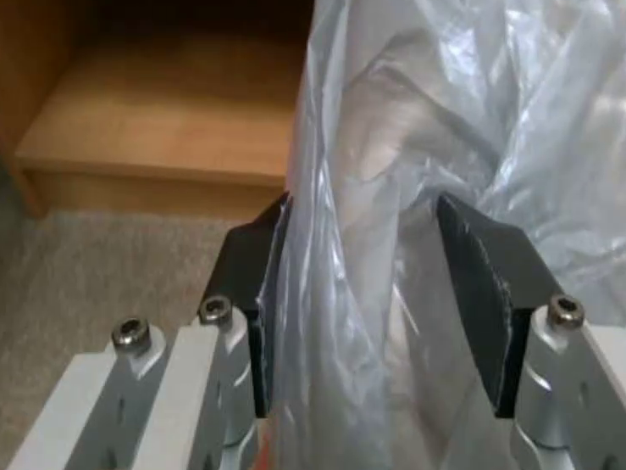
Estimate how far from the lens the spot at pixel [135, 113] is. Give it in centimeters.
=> 44.4
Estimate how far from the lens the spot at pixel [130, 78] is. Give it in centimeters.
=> 47.0
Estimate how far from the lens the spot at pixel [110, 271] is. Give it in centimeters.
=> 43.1
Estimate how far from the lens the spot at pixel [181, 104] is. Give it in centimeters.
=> 45.3
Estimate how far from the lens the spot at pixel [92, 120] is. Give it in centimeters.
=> 43.5
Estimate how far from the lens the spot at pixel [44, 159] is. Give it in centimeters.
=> 41.1
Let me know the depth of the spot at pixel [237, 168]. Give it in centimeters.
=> 41.0
